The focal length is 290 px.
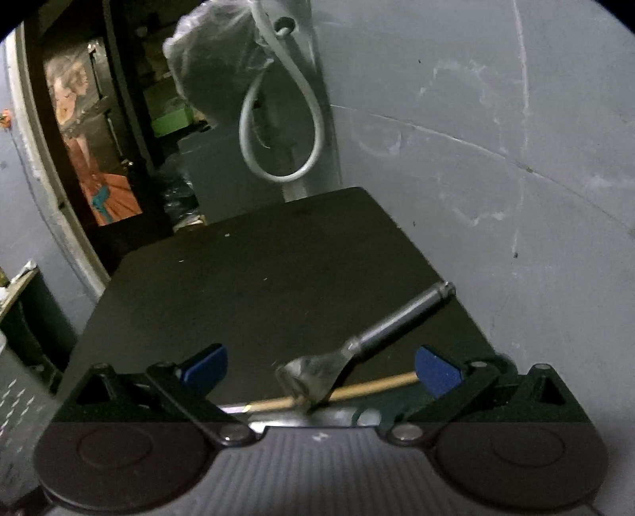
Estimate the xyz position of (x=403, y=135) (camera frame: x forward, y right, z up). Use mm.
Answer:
(259, 81, 137)

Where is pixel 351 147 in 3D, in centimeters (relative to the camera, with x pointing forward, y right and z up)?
(48.0, 5.4, 22.4)

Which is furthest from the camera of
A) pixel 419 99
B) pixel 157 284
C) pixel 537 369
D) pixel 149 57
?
pixel 149 57

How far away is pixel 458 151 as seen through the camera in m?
0.18

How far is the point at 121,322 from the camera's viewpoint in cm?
31.6

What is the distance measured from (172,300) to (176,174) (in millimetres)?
1611

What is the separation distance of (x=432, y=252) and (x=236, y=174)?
97.4 cm

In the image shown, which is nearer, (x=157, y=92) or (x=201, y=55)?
(x=201, y=55)

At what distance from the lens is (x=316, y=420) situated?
178 millimetres

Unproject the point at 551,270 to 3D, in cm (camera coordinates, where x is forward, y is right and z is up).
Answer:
(11.9, 12.0, 0.2)

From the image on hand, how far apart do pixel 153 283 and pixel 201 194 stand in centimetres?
82.7

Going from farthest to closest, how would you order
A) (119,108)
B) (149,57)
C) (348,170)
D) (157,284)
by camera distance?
1. (149,57)
2. (119,108)
3. (348,170)
4. (157,284)

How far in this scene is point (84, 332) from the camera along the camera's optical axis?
1.041 feet

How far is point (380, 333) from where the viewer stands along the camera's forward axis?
8.67 inches

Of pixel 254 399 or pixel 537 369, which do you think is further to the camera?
pixel 254 399

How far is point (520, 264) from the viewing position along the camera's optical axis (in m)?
0.15

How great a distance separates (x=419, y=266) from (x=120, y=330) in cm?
36.1

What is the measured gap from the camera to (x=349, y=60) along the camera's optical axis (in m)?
0.32

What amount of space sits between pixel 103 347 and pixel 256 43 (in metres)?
0.58

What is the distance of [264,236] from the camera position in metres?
0.41

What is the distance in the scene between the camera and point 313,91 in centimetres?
56.8

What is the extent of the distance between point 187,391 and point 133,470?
36 mm

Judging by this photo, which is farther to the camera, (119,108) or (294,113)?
(119,108)
